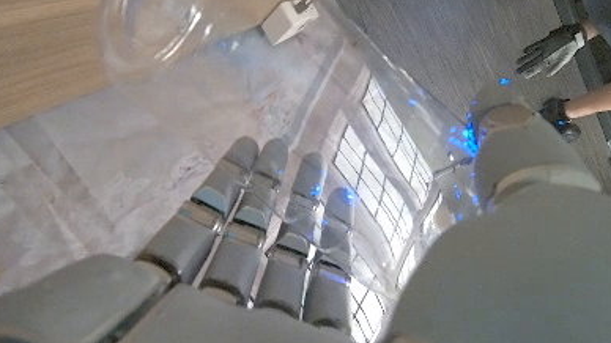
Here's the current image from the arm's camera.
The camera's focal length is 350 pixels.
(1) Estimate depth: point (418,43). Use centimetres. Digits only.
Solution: 197.4
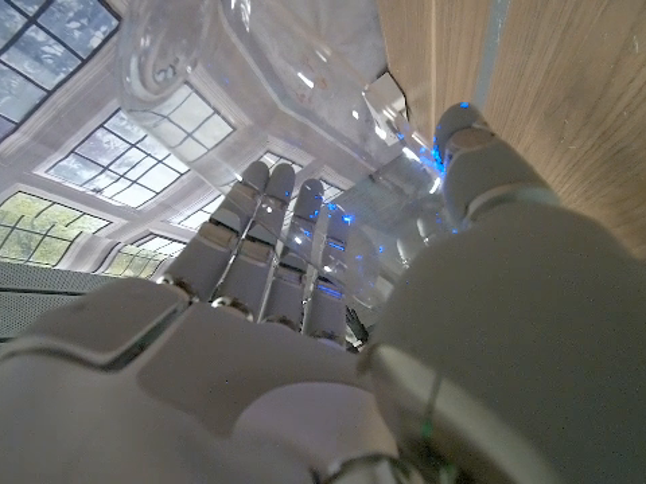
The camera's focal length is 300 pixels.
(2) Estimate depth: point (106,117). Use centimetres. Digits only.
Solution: 41.2
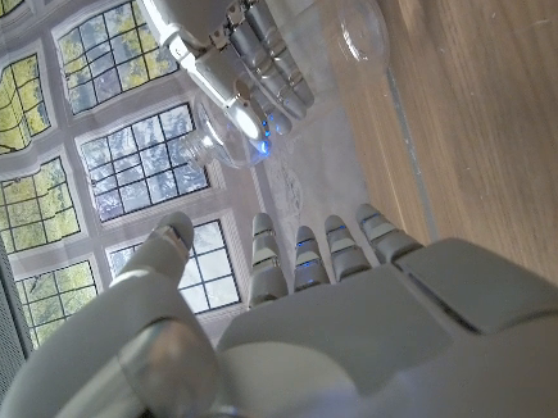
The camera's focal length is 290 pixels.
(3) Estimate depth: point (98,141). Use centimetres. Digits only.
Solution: 60.8
